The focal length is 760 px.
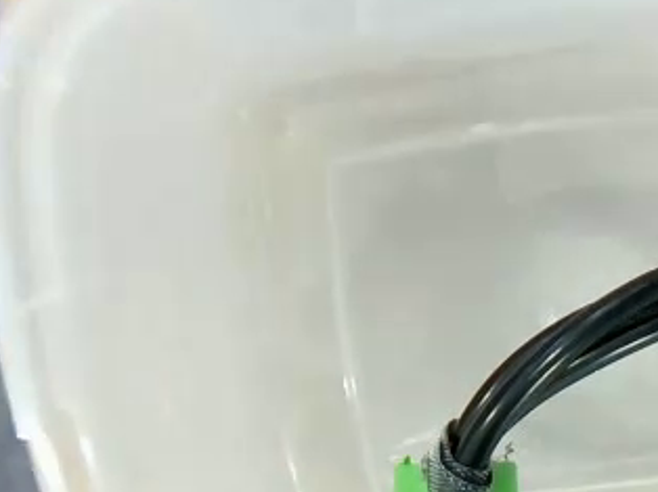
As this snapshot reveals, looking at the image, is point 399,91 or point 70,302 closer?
point 70,302

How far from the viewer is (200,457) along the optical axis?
0.19 meters

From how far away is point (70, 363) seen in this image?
139 mm

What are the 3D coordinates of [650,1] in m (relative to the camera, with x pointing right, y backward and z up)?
(0.083, -0.183, 0.067)

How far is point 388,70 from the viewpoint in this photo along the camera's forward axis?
20.9 cm

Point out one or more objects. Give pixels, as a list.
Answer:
- clear bin (66, 220)

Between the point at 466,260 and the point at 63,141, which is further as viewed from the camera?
the point at 466,260

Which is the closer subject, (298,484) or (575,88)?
(575,88)

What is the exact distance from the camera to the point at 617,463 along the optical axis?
0.737 ft

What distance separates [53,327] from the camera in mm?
136

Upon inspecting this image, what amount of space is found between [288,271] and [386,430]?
5.9 centimetres

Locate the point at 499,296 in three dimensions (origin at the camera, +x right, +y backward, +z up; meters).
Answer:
(0.052, -0.226, -0.015)

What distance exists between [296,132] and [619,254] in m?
0.10

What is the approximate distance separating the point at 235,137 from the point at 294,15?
0.06 m

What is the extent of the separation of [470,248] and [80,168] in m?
0.12

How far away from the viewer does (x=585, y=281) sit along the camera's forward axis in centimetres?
22.2

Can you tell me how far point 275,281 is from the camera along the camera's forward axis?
23.0 centimetres

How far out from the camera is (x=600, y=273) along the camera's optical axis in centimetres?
22.1
